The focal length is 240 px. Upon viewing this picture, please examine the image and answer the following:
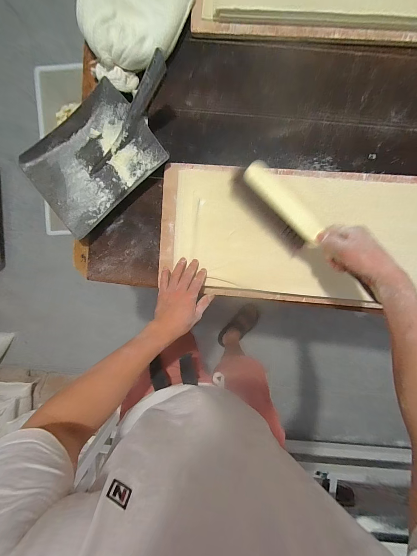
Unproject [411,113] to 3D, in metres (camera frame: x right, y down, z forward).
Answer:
(0.457, -0.370, 0.551)

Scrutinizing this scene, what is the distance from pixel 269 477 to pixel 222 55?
0.791m

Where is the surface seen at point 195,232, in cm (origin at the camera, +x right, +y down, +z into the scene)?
(-3.0, -10.6, 56.5)

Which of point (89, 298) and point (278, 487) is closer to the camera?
point (278, 487)

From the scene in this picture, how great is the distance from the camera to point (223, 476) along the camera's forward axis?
252 millimetres

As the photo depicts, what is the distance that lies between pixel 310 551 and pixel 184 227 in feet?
1.717

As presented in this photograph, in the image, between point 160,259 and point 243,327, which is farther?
point 243,327

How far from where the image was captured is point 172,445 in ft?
0.989

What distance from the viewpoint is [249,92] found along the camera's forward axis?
1.863 ft

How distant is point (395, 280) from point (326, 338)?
1097 mm

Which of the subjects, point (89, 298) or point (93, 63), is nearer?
point (93, 63)

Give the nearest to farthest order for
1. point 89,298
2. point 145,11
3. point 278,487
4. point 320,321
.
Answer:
point 278,487 < point 145,11 < point 320,321 < point 89,298

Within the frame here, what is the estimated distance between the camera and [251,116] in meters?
0.567

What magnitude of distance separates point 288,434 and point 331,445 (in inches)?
10.81

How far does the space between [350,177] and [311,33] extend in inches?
12.84

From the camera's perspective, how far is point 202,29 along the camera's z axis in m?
0.552

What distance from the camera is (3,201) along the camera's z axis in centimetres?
140.1

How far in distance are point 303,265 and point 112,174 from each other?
507mm

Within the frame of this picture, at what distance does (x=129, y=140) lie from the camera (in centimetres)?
56.9

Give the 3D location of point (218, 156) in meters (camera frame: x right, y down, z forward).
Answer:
(0.025, -0.289, 0.583)

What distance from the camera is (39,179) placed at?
0.589 meters

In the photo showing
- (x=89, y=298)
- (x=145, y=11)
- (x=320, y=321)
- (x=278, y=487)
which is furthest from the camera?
(x=89, y=298)

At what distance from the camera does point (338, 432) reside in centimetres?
135.5
